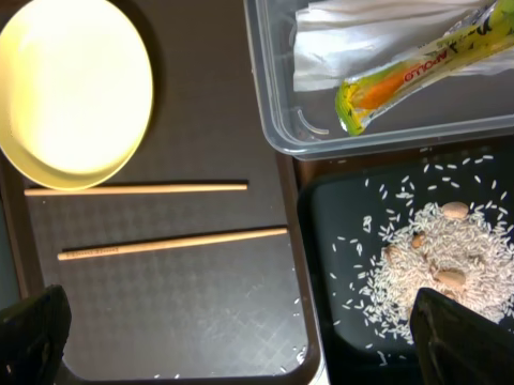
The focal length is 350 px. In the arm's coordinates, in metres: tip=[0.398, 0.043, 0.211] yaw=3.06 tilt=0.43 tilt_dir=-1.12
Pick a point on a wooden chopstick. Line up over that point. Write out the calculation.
Wooden chopstick: at (203, 240)
Going straight down, the gripper lands at: (292, 218)
Gap right in the image ≈ -0.080 m
Gap up in the image ≈ -0.024 m
Image right, in the arm's axes = (cos(yaw), sin(yaw)) = (cos(3.06), sin(3.06)) = (-0.997, 0.082)
Image up, in the arm's axes = (-sin(yaw), cos(yaw)) = (-0.082, -0.997)
Move = gap right × image right + gap up × image up = -0.080 × (-0.997, 0.082) + (-0.024) × (-0.082, -0.997) = (0.082, 0.017) m
Target = tip + move = (0.398, 0.043) + (0.082, 0.017) = (0.480, 0.060) m
Distance to move = √(0.082² + 0.017²) = 0.084 m
Lined up to begin with (within 0.02 m)? 0.084 ≥ 0.02, so no
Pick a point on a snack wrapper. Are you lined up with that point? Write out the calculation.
Snack wrapper: at (501, 27)
Going straight down, the gripper lands at: (292, 218)
Gap right in the image ≈ 0.137 m
Gap up in the image ≈ 0.137 m
Image right, in the arm's axes = (cos(yaw), sin(yaw)) = (cos(3.06), sin(3.06)) = (-0.997, 0.082)
Image up, in the arm's axes = (-sin(yaw), cos(yaw)) = (-0.082, -0.997)
Move = gap right × image right + gap up × image up = 0.137 × (-0.997, 0.082) + 0.137 × (-0.082, -0.997) = (-0.148, -0.125) m
Target = tip + move = (0.398, 0.043) + (-0.148, -0.125) = (0.250, -0.082) m
Distance to move = √((-0.148)² + (-0.125)²) = 0.194 m
Lined up (within 0.02 m)? 0.194 ≥ 0.02, so no
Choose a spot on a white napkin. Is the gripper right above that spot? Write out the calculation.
White napkin: at (357, 32)
Going straight down, the gripper lands at: (292, 218)
Gap right in the image ≈ 0.047 m
Gap up in the image ≈ 0.144 m
Image right, in the arm's axes = (cos(yaw), sin(yaw)) = (cos(3.06), sin(3.06)) = (-0.997, 0.082)
Image up, in the arm's axes = (-sin(yaw), cos(yaw)) = (-0.082, -0.997)
Move = gap right × image right + gap up × image up = 0.047 × (-0.997, 0.082) + 0.144 × (-0.082, -0.997) = (-0.059, -0.140) m
Target = tip + move = (0.398, 0.043) + (-0.059, -0.140) = (0.339, -0.097) m
Distance to move = √((-0.059)² + (-0.140)²) = 0.152 m
Lined up (within 0.02 m)? 0.152 ≥ 0.02, so no
